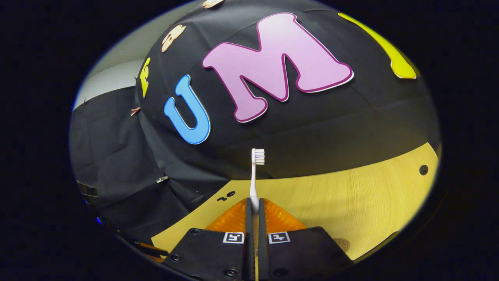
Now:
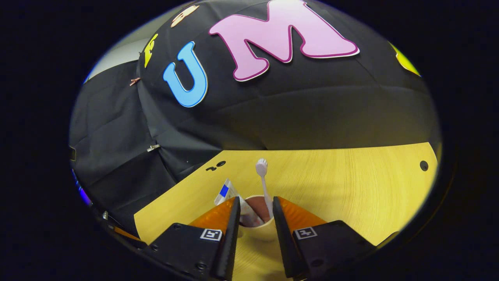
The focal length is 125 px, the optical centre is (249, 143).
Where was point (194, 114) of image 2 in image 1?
[199, 149]
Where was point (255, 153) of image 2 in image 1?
[262, 183]
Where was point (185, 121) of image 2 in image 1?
[191, 155]
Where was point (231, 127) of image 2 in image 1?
[237, 161]
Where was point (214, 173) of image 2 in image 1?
[225, 204]
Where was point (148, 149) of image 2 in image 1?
[157, 180]
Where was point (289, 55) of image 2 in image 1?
[286, 93]
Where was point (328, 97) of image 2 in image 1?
[325, 128]
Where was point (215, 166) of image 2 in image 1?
[225, 196]
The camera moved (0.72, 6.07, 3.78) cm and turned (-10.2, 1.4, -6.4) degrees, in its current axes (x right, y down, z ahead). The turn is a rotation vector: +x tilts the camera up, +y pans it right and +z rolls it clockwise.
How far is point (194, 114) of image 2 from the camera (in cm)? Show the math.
Match in image 1: (199, 149)
Lens distortion: too large to triangulate
Estimated depth: about 57.7 cm
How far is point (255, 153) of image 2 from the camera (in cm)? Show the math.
Match in image 1: (262, 183)
Lens distortion: too large to triangulate
Estimated depth: about 56.2 cm
